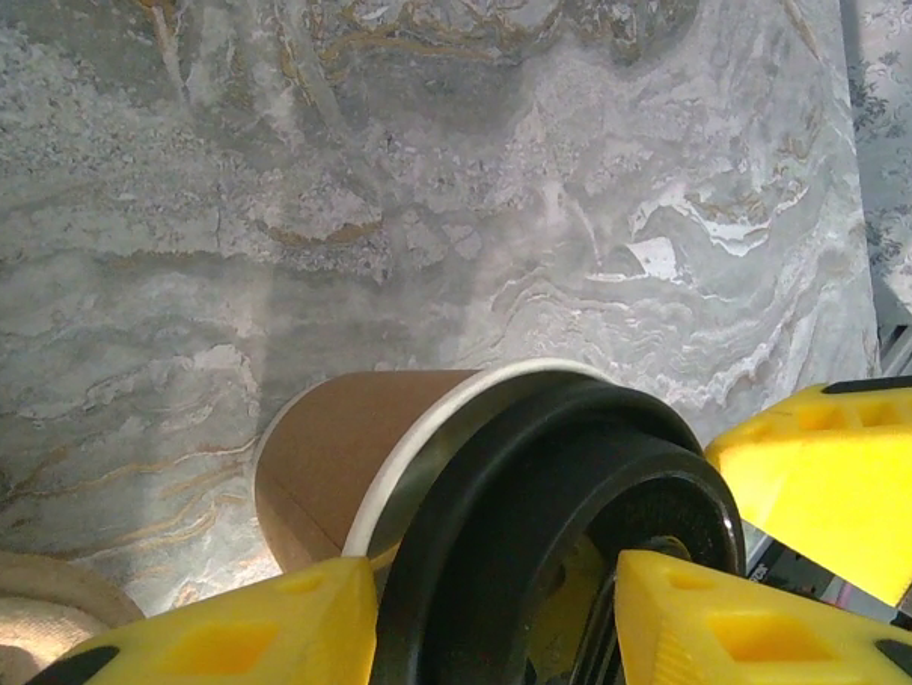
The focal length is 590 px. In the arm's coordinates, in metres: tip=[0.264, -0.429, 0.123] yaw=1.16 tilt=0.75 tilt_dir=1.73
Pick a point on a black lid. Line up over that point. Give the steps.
Black lid: pixel (564, 515)
Where the gripper would land: (489, 585)
Error right in the image: about 0.005 m
Error up in the image: about 0.014 m
Image right, in the arm's axes = (cos(yaw), sin(yaw)) = (cos(1.16), sin(1.16)) = (0.399, 0.917)
Image up, in the arm's axes = (-sin(yaw), cos(yaw)) = (-0.917, 0.399)
Move = error right * image right + error up * image up = 0.005 * (0.399, 0.917) + 0.014 * (-0.917, 0.399) = (-0.011, 0.010) m
Target = tip + move = (0.264, -0.429) + (-0.011, 0.010) = (0.253, -0.419) m
Distance to move = sqrt((-0.011)^2 + 0.010^2) = 0.015 m
Lined up to begin with (within 0.02 m)? 0.015 < 0.02, so yes
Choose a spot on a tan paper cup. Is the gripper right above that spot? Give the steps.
Tan paper cup: pixel (330, 454)
Where the gripper would land: (489, 585)
Error right in the image: about -0.004 m
Error up in the image: about 0.012 m
Image right, in the arm's axes = (cos(yaw), sin(yaw)) = (cos(1.16), sin(1.16)) = (0.399, 0.917)
Image up, in the arm's axes = (-sin(yaw), cos(yaw)) = (-0.917, 0.399)
Move = error right * image right + error up * image up = -0.004 * (0.399, 0.917) + 0.012 * (-0.917, 0.399) = (-0.013, 0.001) m
Target = tip + move = (0.264, -0.429) + (-0.013, 0.001) = (0.251, -0.428) m
Distance to move = sqrt((-0.013)^2 + 0.001^2) = 0.013 m
Lined up (within 0.02 m)? 0.013 < 0.02, so yes
